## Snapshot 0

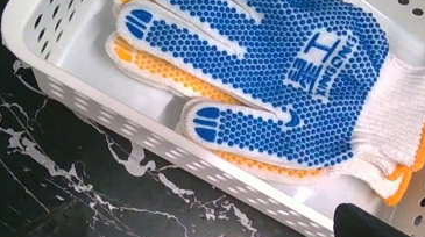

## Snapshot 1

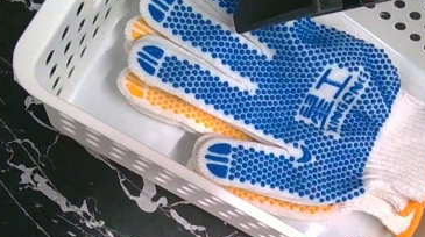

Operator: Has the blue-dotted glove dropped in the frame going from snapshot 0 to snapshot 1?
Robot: yes
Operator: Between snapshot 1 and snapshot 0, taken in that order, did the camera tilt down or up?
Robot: down
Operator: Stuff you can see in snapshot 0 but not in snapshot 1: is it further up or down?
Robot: down
